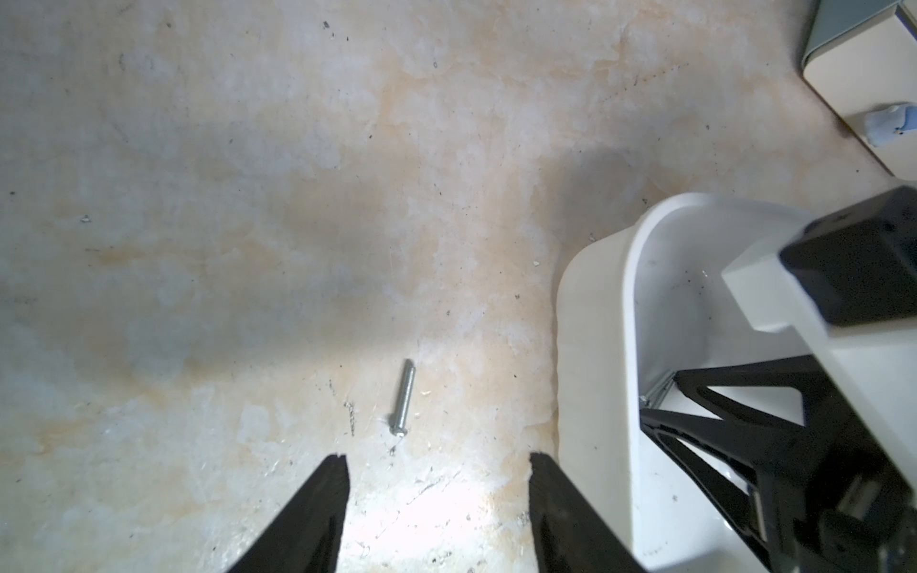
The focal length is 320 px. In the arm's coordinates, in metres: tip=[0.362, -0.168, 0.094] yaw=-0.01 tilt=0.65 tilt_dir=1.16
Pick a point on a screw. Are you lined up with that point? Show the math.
Screw: pixel (399, 419)
Where the gripper would land if lowered straight down: (405, 406)
Offset right in the picture ≈ -0.004 m
Offset up in the picture ≈ -0.005 m
Picture right, in the arm's axes = (cos(yaw), sin(yaw)) = (cos(-0.01), sin(-0.01)) = (1.000, -0.010)
Picture up, in the arm's axes = (-sin(yaw), cos(yaw)) = (0.010, 1.000)
Move = offset right * picture right + offset up * picture up = -0.004 * (1.000, -0.010) + (-0.005) * (0.010, 1.000) = (-0.004, -0.005) m
New position = tip + move = (0.362, -0.168) + (-0.004, -0.005) = (0.358, -0.173) m
Distance to move = sqrt((-0.004)^2 + (-0.005)^2) = 0.006 m
Lined up (within 0.02 m)? 0.006 < 0.02, so yes
